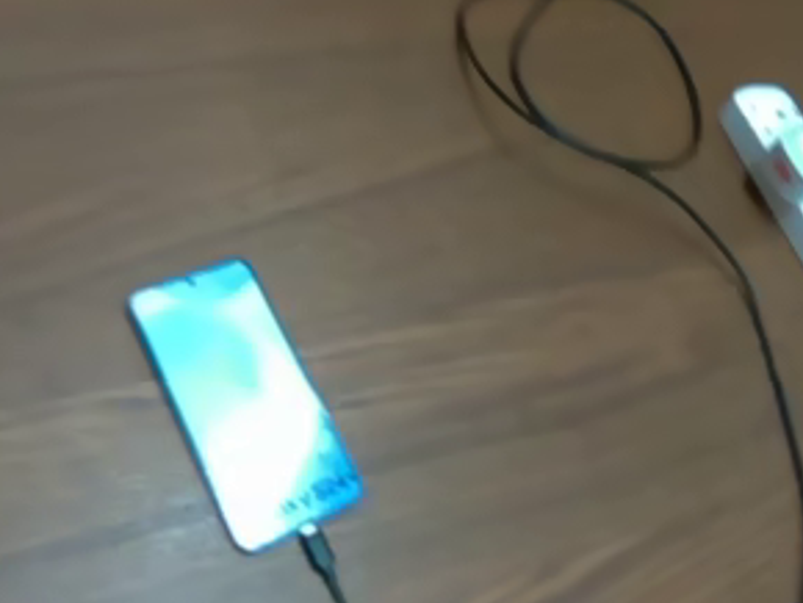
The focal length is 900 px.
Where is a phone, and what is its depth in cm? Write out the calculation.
Position in the image: (272, 457)
Edges: (187, 277), (303, 525)
Apparent size = √((303 − 187)² + (525 − 277)²) = 274 px
Physical size ≈ 15.5 cm
Depth = focal length × physical size / apparent size = 900 × 15.5 / 274 = 50.9 cm
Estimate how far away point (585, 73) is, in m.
0.692
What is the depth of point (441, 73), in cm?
64.8
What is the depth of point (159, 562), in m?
0.452
